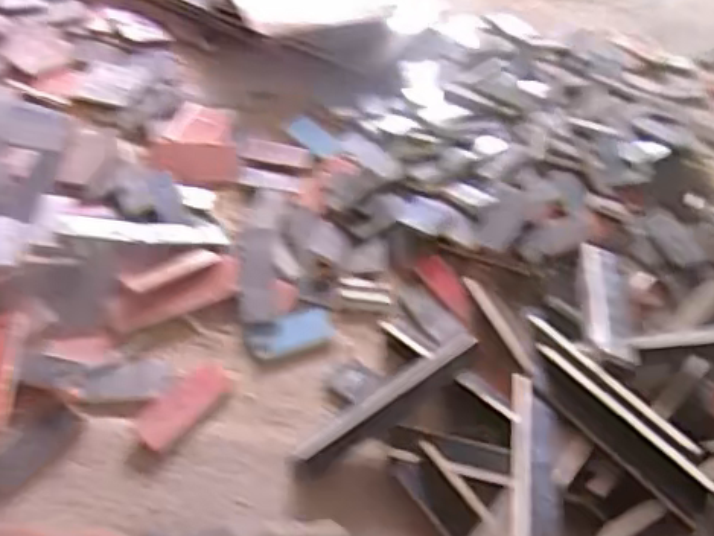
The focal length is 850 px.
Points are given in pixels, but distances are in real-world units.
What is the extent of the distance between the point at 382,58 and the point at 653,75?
855mm

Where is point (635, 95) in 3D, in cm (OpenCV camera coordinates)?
(80.1, -49.7, 241.0)

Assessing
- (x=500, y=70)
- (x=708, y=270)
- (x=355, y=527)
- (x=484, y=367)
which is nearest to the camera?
(x=355, y=527)

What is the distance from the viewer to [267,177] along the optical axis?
6.848ft

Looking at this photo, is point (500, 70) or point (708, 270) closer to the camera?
point (708, 270)

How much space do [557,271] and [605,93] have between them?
711 millimetres

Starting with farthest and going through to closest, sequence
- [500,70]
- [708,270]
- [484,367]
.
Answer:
[500,70]
[708,270]
[484,367]

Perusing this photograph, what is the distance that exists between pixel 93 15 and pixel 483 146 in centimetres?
127.3

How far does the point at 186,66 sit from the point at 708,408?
1.646 meters

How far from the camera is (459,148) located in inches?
83.29

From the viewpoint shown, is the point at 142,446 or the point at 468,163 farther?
the point at 468,163

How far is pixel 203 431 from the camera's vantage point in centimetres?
156.2

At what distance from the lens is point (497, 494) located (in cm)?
147.7

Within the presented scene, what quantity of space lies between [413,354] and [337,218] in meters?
0.433

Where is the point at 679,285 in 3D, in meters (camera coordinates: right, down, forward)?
(0.719, 0.038, 1.887)

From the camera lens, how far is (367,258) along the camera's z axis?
1949mm

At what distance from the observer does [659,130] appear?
224.6 centimetres

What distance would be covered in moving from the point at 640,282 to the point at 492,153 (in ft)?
1.631

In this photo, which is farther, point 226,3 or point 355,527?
point 226,3

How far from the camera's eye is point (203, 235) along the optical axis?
1.888 m

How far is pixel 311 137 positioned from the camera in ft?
7.089

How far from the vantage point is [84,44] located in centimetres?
242.3

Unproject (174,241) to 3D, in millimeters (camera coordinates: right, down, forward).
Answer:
(-395, -59, 1862)
